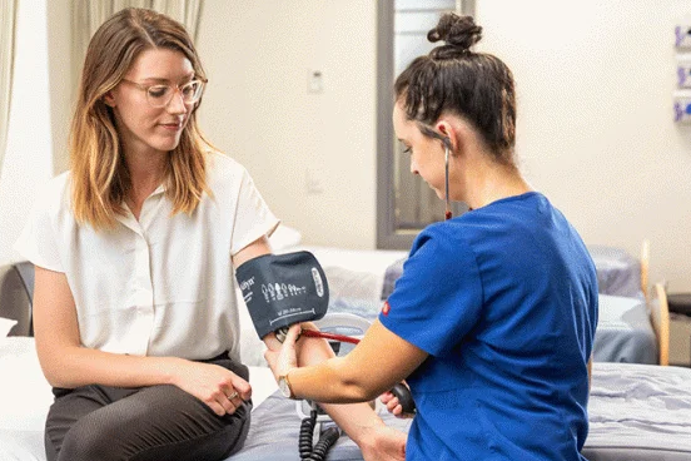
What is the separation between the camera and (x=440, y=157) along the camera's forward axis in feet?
5.50

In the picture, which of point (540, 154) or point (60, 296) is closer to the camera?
point (60, 296)

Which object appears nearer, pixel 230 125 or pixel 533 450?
pixel 533 450

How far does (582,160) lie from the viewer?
5.48 metres

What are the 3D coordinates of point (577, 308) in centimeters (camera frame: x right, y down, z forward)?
(33, 11, 164)

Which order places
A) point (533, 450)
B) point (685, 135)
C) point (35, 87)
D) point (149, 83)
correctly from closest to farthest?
point (533, 450) → point (149, 83) → point (35, 87) → point (685, 135)

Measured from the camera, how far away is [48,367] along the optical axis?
2.16 m

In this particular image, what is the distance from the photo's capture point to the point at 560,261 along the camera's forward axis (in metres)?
1.60

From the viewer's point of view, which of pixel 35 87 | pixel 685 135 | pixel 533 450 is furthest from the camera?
pixel 685 135

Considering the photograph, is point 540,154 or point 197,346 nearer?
point 197,346

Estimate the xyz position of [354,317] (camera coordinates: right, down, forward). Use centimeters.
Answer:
(2, 21, 280)

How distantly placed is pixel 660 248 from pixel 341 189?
5.10 ft

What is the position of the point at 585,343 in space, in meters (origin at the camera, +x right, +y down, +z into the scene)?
(0.35, 0.17, 1.69)

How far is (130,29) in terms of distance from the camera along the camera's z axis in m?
2.11

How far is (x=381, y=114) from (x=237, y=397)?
3567 mm

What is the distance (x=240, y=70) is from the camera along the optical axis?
5.65 m

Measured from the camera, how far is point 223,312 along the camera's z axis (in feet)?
7.32

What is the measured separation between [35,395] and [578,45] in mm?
3635

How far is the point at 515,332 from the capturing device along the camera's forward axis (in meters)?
1.57

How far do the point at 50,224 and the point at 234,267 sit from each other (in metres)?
0.36

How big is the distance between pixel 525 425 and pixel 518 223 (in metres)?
0.28

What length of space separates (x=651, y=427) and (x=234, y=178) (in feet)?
3.19

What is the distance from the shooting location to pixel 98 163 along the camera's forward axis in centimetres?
215
